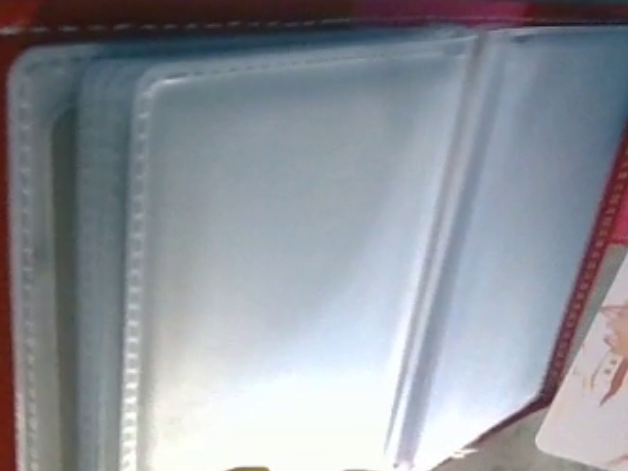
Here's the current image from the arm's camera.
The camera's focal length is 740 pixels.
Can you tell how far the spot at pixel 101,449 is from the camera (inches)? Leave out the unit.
3

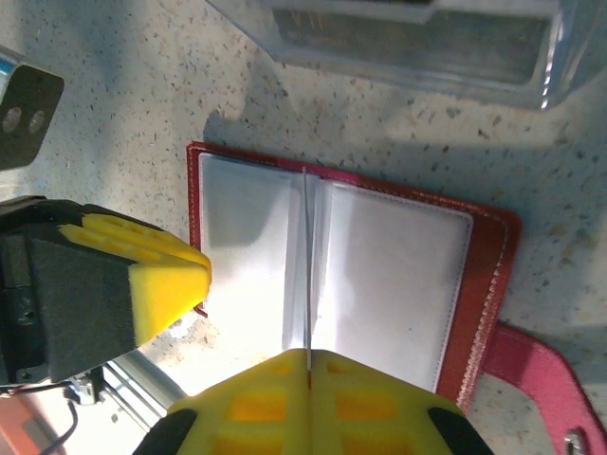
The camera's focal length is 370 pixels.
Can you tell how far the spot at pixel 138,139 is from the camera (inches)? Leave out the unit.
9

